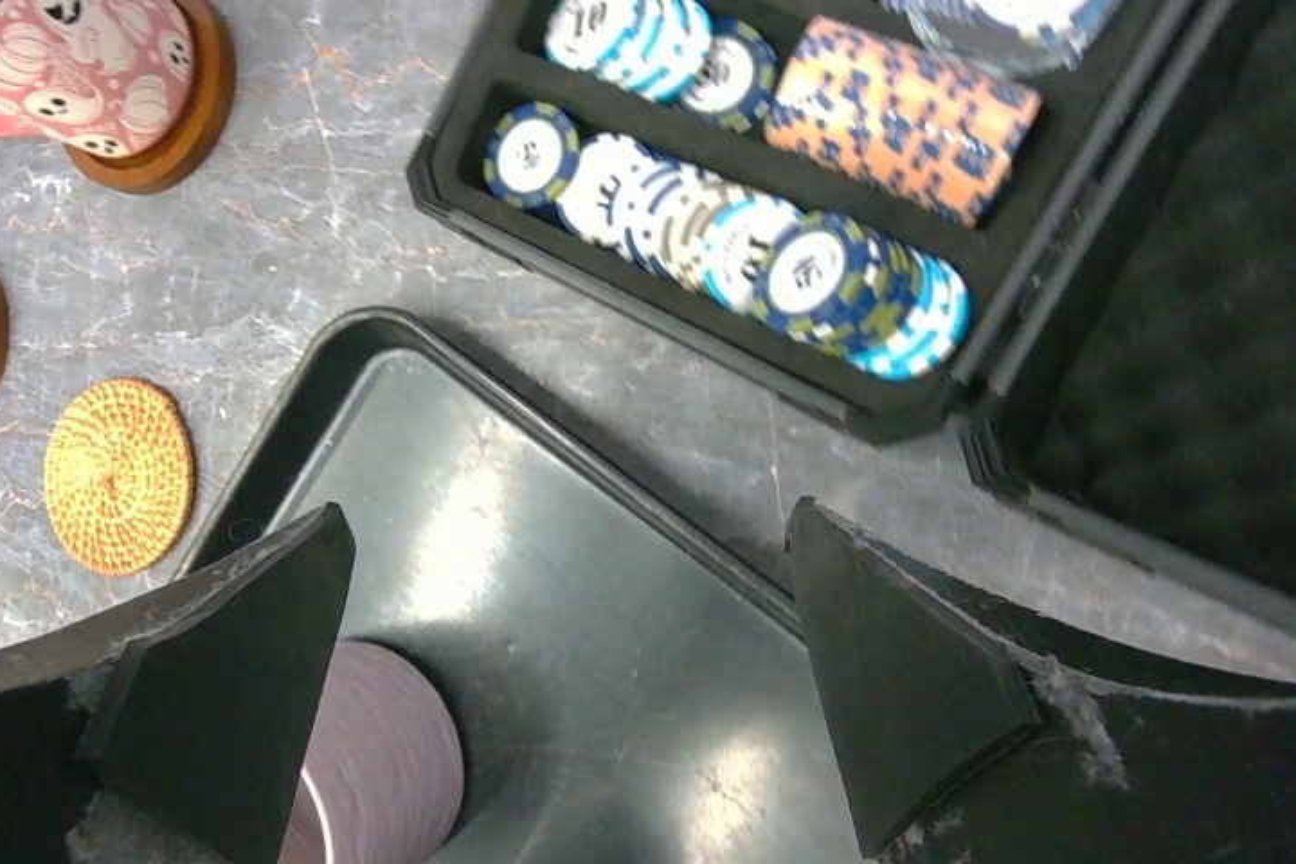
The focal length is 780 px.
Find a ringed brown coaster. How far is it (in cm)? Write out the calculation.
Pixel: (121, 450)
Edges: (118, 378), (118, 575)
Size in the image = 575 - 378 = 197 px
Real size ≈ 9.9 cm
Distance = focal length * real size / size in the image = 780 * 9.9 / 197 = 39.2 cm
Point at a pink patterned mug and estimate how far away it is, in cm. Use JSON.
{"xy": [67, 67], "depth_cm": 32.5}
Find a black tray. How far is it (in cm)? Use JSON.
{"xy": [603, 643], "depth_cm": 31.4}
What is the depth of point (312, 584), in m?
0.127
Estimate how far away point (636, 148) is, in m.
0.275
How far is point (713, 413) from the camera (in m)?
0.305
